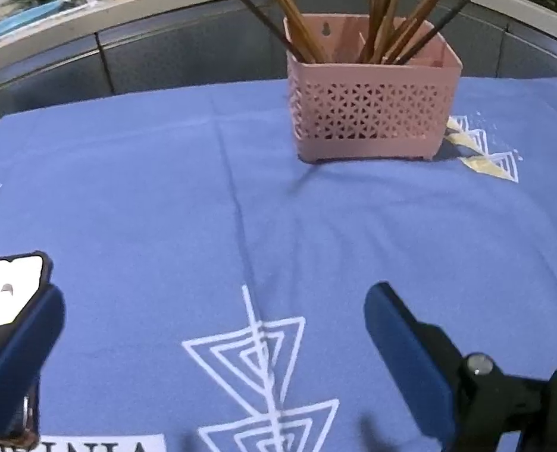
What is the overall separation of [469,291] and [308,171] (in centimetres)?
18.5

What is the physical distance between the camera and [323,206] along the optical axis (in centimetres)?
31.9

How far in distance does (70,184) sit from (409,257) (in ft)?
1.091

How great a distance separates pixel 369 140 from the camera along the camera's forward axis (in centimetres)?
34.2

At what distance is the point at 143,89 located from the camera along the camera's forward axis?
0.666 metres

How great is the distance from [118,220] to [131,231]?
0.069 ft

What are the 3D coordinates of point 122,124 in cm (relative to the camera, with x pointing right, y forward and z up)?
(-19.3, 41.8, 12.7)

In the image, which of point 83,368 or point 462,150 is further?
point 462,150

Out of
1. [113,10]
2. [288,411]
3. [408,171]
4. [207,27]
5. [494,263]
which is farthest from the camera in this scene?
[207,27]

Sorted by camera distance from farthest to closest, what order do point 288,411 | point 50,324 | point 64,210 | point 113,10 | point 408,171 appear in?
point 113,10
point 408,171
point 64,210
point 288,411
point 50,324

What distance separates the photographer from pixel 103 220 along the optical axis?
0.997 feet

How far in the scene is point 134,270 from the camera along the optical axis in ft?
0.885

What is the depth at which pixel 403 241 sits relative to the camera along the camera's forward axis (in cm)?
29.2

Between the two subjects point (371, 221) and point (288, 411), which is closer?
point (288, 411)

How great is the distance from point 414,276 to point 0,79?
0.708m

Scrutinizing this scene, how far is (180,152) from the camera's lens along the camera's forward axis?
1.218 ft

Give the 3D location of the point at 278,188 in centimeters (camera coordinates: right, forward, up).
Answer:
(0.0, 33.2, 3.4)

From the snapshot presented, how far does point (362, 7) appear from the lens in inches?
33.13

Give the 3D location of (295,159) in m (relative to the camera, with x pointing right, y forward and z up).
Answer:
(0.017, 0.361, 0.065)

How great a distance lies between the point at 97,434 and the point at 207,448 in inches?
2.82

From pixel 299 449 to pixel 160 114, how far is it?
0.399 metres

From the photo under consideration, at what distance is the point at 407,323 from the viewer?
0.304 ft

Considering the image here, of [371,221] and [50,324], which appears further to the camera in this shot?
[371,221]
